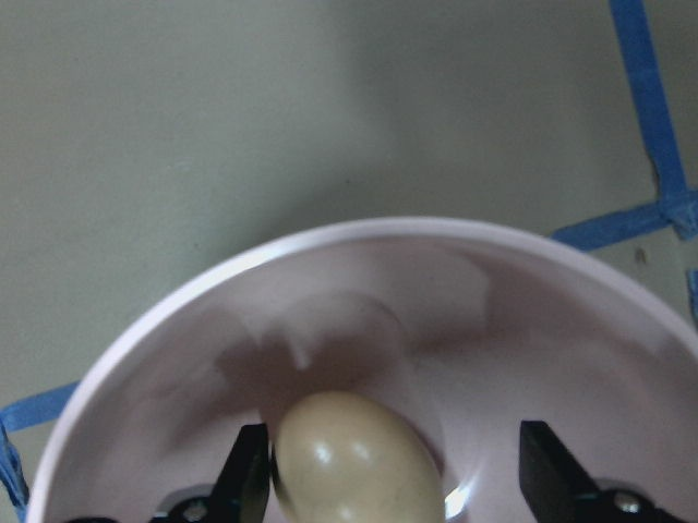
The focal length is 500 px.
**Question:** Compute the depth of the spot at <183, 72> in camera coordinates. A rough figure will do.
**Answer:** ~15 centimeters.

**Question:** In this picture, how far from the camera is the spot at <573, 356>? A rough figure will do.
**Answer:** ~16 centimeters.

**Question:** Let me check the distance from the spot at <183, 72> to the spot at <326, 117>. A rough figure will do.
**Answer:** ~5 centimeters.

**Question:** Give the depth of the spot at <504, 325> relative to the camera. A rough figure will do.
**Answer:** ~16 centimeters.

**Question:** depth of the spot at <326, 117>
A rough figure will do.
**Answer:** ~16 centimeters.

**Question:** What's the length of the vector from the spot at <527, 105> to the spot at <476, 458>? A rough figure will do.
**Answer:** ~11 centimeters.

